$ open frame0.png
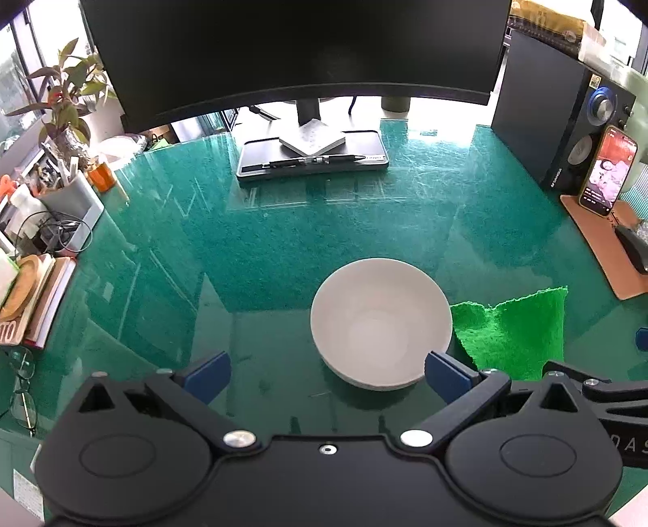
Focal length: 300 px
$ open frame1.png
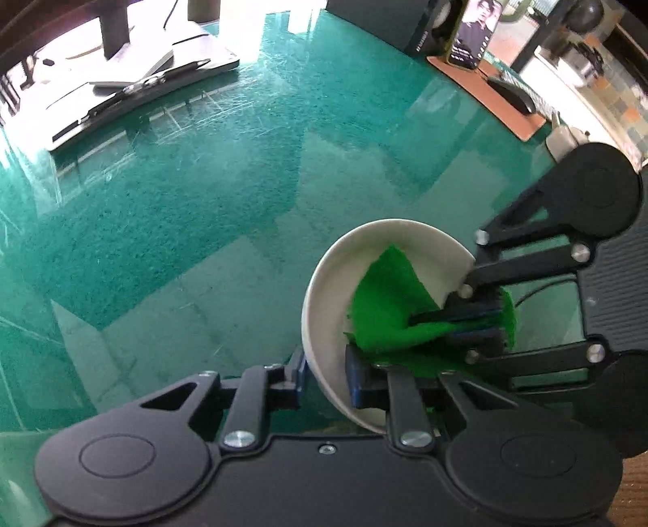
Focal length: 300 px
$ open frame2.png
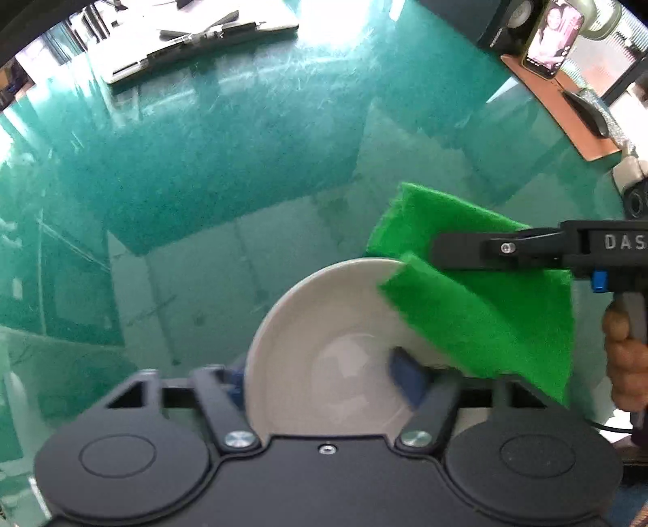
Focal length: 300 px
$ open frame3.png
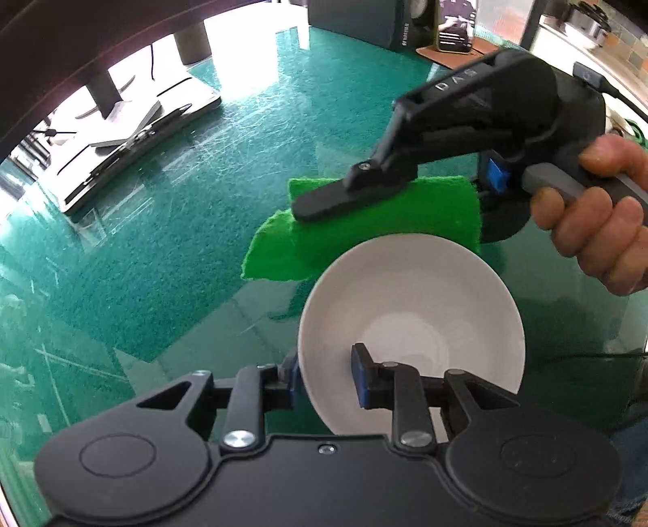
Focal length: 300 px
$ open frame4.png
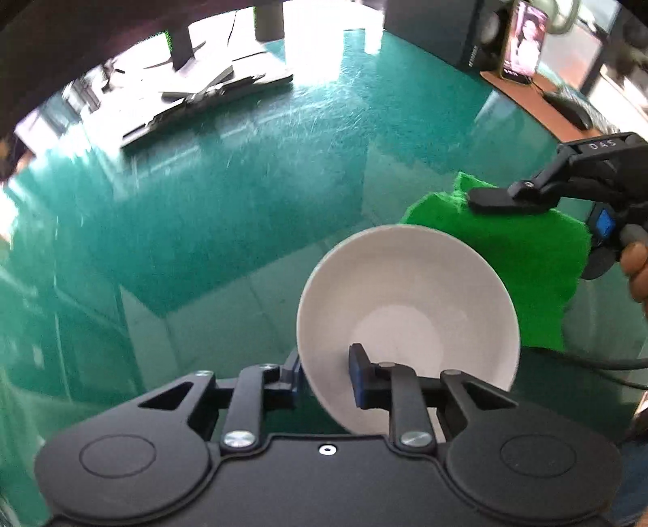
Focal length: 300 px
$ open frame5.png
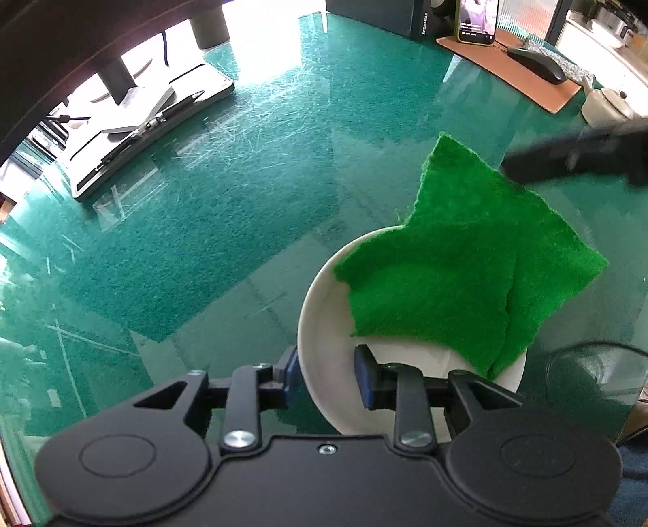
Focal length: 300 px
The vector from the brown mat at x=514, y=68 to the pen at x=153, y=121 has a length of 0.50 m.
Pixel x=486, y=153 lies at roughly 0.24 m from the camera.
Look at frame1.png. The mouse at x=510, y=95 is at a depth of 0.38 m.
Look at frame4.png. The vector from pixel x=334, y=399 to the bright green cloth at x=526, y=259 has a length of 0.14 m.
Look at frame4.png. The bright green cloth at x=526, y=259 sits 0.15 m from the camera.
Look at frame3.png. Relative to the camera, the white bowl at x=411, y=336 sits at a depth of 0.14 m.
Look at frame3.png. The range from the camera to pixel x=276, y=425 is 0.16 m.
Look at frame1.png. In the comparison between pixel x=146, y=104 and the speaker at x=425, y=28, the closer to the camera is pixel x=146, y=104.
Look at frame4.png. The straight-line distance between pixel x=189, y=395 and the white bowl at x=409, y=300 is 0.11 m.
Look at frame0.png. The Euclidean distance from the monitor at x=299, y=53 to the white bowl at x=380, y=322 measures 0.33 m.
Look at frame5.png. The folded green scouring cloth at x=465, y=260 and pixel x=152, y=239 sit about 0.23 m from each other.
